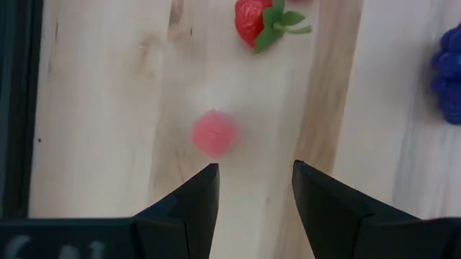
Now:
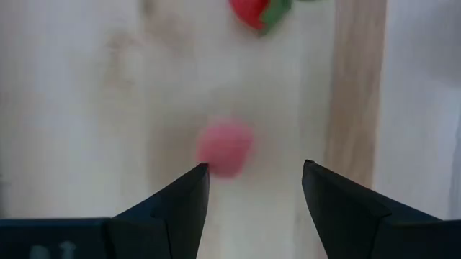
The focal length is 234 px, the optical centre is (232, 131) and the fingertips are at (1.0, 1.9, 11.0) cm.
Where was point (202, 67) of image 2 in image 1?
[210, 72]
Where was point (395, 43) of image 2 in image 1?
[360, 72]
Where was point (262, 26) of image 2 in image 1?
[257, 46]
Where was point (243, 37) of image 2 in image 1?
[243, 53]
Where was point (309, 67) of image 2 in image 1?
[290, 83]
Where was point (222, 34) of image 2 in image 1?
[227, 49]
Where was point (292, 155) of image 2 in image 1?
[268, 147]
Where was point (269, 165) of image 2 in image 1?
[249, 152]
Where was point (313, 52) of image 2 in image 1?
[295, 72]
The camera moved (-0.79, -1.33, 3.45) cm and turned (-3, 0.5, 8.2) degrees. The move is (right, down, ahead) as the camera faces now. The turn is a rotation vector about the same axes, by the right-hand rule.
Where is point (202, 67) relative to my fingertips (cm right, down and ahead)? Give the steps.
In image 1: (210, 72)
Lens distortion: small
Corrected for the turn = (210, 72) rotated by (3, -0.5, -8.2) degrees = (198, 63)
Parallax in x = 198 - 202 = -4 px, too small to triangulate
Depth ≈ 12.7 cm
Right of the camera = (x - centre x) · depth / focal length = (202 - 232) · 12.7 / 234 = -1.6 cm
Down from the camera = (y - centre y) · depth / focal length = (67 - 131) · 12.7 / 234 = -3.5 cm
Offset = (right, down, depth) - fingertips = (-1.6, -3.5, 12.7) - (1.0, 1.9, 11.0) = (-2.6, -5.4, 1.7) cm
Between the fingers? no
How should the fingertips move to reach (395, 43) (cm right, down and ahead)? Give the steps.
In image 1: (360, 72)
Lens distortion: small
Corrected for the turn = (360, 72) rotated by (3, -0.5, -8.2) degrees = (349, 41)
Parallax in x = 349 - 395 = -46 px
Pixels from centre = 349 - 232 = 117 px
Depth = (focal length · move right - pixels from centre · move ahead) / parallax = (234 · (-0.79) - 117 · 3.45) / (-46) = (-184.86 - 403.65) / (-46) = -588.51 / (-46) = 12.8 cm
Right of the camera = (x - centre x) · depth / focal length = (395 - 232) · 12.8 / 234 = 8.9 cm
Down from the camera = (y - centre y) · depth / focal length = (43 - 131) · 12.8 / 234 = -4.8 cm
Offset = (right, down, depth) - fingertips = (8.9, -4.8, 12.8) - (1.0, 1.9, 11.0) = (7.9, -6.7, 1.8) cm
Between the fingers? no
